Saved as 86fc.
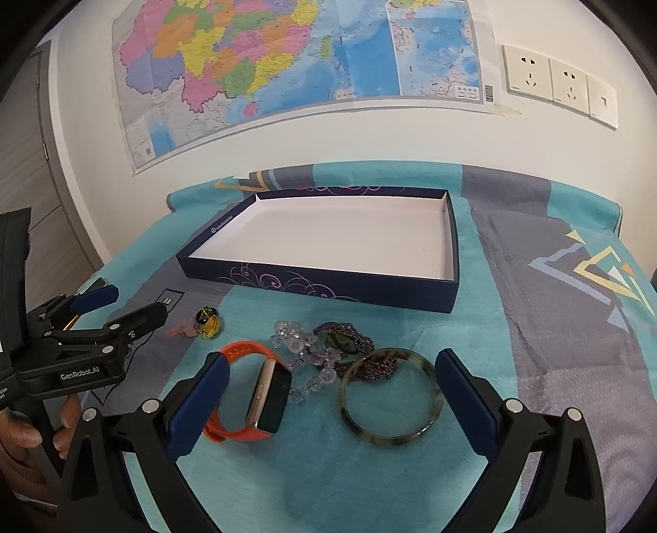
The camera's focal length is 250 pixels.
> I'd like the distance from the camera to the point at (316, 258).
approx. 25.9cm
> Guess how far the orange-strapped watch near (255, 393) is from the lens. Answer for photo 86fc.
approx. 12.3cm
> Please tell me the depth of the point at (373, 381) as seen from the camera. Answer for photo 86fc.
approx. 14.4cm
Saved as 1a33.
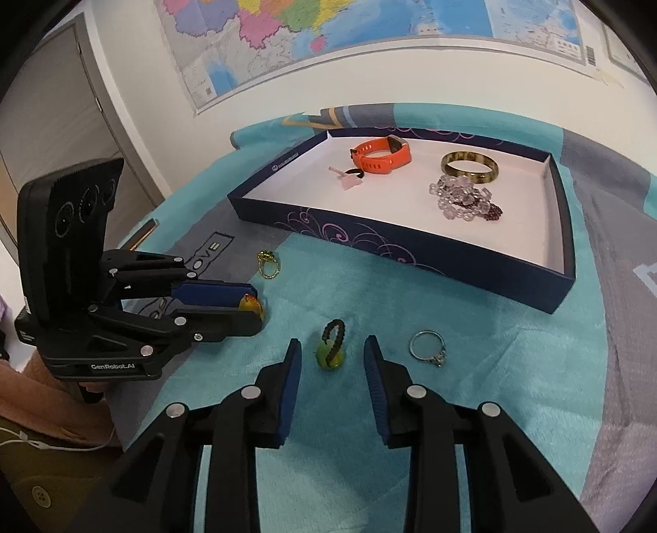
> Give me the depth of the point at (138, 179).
approx. 99.4cm
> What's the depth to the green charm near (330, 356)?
approx. 12.3cm
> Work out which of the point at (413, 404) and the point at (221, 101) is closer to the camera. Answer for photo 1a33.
the point at (413, 404)
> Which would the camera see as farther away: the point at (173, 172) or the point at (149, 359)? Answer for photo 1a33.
the point at (173, 172)
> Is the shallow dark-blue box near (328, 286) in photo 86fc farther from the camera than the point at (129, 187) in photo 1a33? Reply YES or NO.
NO
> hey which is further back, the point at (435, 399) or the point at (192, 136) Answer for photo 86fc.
the point at (192, 136)
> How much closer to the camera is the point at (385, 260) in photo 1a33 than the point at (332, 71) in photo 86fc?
13.7cm
